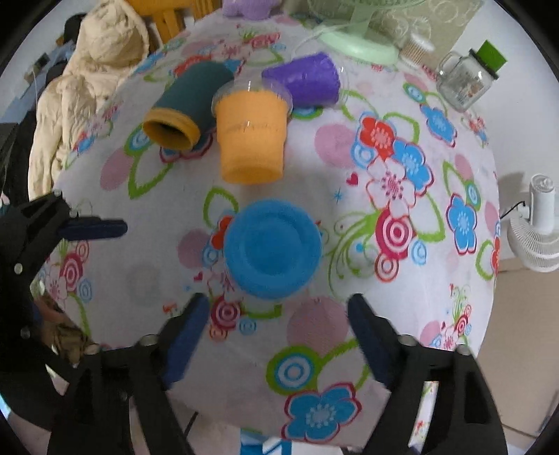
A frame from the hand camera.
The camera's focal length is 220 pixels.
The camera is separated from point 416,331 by 187 mm.
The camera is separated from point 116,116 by 216 mm.
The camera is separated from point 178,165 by 206 mm.
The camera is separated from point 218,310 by 183 mm.
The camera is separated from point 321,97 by 192 mm.
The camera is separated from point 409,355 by 61 mm.
